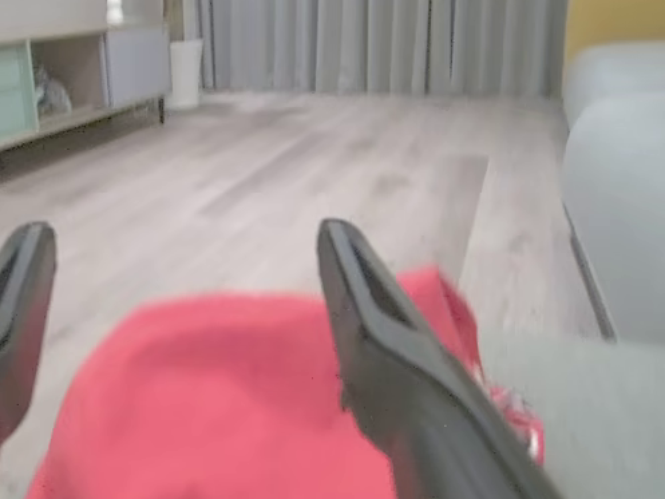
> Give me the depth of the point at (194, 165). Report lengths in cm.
approx. 234.2 cm
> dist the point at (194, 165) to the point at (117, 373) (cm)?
approx. 217.0 cm
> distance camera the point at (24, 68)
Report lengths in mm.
approx. 2042 mm
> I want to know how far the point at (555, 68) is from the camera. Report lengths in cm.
approx. 359.9 cm
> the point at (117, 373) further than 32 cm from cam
no
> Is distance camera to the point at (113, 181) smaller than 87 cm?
no
